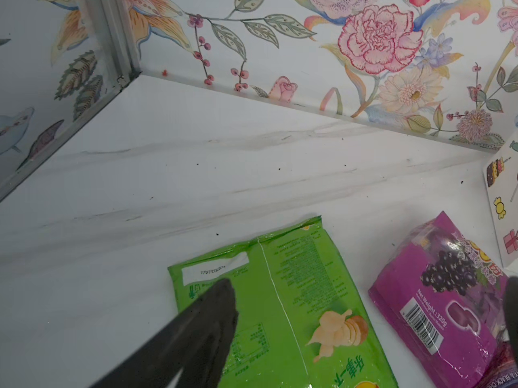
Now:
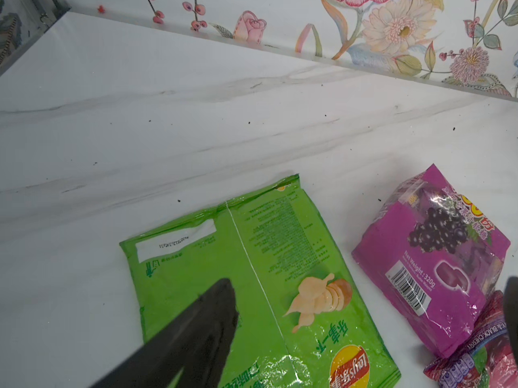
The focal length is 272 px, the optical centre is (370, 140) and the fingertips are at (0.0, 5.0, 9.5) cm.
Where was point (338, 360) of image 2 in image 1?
out of view
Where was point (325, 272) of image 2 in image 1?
[343, 308]
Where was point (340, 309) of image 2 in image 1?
[357, 344]
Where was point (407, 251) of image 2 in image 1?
[420, 289]
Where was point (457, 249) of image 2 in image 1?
[467, 291]
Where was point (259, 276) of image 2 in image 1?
[284, 307]
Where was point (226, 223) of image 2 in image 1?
[257, 256]
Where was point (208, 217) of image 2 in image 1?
[242, 250]
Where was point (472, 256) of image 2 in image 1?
[482, 300]
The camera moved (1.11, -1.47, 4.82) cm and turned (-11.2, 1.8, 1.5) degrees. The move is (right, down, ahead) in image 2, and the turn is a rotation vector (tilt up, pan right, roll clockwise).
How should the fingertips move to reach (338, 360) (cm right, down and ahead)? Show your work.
Same point in image 1: out of view, so can't triangulate
Depth ~ 24.5 cm
Right of the camera ~ -2.9 cm
Down from the camera ~ 18.6 cm
From the fingertips = (right, down, depth) - fingertips = (-2.9, 18.6, 24.5) - (0.0, 5.0, 9.5) = (-2.9, 13.6, 15.0) cm
Is that point where the fingertips would close? no
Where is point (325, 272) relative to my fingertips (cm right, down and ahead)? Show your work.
Same point in image 1: (343, 308)
Lens distortion: small, but non-square pixels can throw off triangulation
Depth ~ 28.1 cm
Right of the camera ~ -4.7 cm
Down from the camera ~ 12.8 cm
From the fingertips = (right, down, depth) - fingertips = (-4.7, 12.8, 28.1) - (0.0, 5.0, 9.5) = (-4.7, 7.8, 18.6) cm
Is that point where the fingertips would close? no
